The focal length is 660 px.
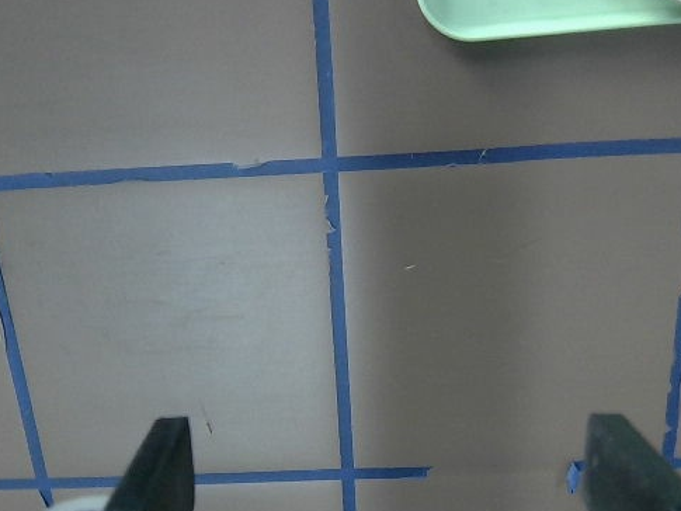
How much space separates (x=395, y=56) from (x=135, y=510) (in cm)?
35.6

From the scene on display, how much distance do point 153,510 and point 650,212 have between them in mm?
406

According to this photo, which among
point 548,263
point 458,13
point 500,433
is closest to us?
point 458,13

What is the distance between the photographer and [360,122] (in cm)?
42.6

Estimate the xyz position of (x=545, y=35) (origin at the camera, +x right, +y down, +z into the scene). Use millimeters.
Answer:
(126, -135, 408)

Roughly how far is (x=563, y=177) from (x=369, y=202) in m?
0.13

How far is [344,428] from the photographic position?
1.597 ft

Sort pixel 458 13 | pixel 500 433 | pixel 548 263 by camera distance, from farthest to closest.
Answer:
pixel 500 433, pixel 548 263, pixel 458 13

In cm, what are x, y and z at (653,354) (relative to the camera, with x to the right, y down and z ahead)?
(22.1, 7.0, 46.3)

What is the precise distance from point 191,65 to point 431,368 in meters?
0.26

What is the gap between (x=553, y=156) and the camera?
428 mm

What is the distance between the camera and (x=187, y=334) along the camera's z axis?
46.9cm

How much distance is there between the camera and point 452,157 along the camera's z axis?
43.1cm

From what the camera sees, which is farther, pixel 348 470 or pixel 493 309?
pixel 348 470

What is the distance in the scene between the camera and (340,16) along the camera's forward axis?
410mm

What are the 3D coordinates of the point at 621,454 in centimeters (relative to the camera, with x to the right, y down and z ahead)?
(5.4, 3.8, 12.4)

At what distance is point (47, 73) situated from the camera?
42.4 cm

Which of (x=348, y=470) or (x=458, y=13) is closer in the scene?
(x=458, y=13)

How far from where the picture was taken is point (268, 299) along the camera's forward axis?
46.0cm

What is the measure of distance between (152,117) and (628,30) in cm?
30.4

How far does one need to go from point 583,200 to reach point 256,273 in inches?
8.86

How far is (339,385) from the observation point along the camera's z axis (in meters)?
0.48
